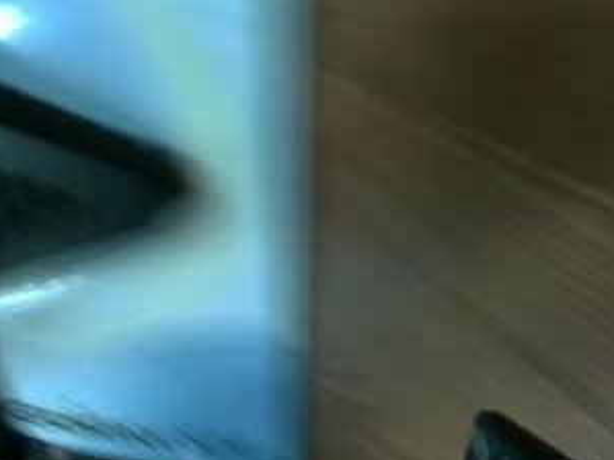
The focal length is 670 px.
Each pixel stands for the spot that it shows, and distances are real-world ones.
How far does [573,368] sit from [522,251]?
52 millimetres

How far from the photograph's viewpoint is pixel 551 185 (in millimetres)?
290

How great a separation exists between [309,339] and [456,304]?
14.9 cm

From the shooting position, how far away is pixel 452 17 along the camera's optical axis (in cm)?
33.9

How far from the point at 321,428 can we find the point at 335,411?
0.02 metres

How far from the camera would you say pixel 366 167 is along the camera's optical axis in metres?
0.41

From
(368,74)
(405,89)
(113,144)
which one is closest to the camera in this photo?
(113,144)

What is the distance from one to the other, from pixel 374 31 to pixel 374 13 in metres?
0.01

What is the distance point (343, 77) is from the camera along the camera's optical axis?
425 mm

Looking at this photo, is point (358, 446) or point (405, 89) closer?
point (405, 89)

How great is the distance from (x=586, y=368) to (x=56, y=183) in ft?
0.77

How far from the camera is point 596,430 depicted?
27.3 centimetres

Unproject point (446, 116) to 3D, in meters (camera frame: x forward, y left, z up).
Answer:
(0.345, -0.069, 0.058)

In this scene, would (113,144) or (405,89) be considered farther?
(405,89)

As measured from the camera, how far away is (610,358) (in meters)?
0.27

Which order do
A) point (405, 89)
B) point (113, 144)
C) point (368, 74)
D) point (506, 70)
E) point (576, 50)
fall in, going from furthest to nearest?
point (368, 74) > point (405, 89) > point (506, 70) > point (576, 50) > point (113, 144)

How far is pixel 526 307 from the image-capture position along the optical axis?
30.2 cm

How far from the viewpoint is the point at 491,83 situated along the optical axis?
0.32 m

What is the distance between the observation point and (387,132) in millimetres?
387

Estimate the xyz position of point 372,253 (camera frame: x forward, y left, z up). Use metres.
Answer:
(0.399, -0.037, -0.013)

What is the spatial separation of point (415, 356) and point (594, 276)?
4.63 inches

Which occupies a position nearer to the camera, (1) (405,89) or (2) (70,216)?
(2) (70,216)

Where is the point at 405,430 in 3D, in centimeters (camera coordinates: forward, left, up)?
(37.2, -5.1, -10.7)
